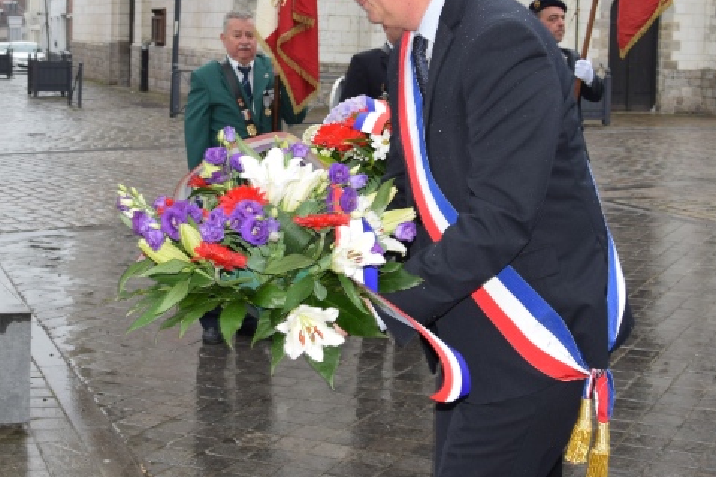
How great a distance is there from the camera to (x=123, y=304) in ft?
26.4

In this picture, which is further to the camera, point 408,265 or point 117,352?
point 117,352

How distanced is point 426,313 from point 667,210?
1057 cm

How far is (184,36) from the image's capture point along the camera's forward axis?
2990 cm

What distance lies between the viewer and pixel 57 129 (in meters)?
20.9

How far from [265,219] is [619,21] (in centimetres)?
661

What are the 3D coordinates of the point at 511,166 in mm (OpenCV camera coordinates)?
(321, -151, 2679)

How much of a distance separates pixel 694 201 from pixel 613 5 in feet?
52.9

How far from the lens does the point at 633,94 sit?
98.9 feet

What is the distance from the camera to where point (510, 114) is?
2.70 m

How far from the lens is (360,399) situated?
6130 millimetres

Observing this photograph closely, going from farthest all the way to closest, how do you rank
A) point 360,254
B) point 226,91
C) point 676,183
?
point 676,183, point 226,91, point 360,254

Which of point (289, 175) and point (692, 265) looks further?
point (692, 265)

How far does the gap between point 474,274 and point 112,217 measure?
9.21 m

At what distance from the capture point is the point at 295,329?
2685 millimetres

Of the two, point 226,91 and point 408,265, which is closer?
point 408,265

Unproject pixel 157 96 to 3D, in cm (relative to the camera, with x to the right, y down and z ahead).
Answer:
(-489, -346, 3089)

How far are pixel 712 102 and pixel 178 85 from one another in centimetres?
1287

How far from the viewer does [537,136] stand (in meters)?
2.70

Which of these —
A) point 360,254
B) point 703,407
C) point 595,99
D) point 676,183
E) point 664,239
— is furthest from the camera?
point 676,183

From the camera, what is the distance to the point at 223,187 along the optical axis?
304cm

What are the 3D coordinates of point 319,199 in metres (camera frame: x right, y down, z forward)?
(-0.09, -0.09, 2.79)

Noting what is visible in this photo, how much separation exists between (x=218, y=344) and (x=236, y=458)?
1835mm
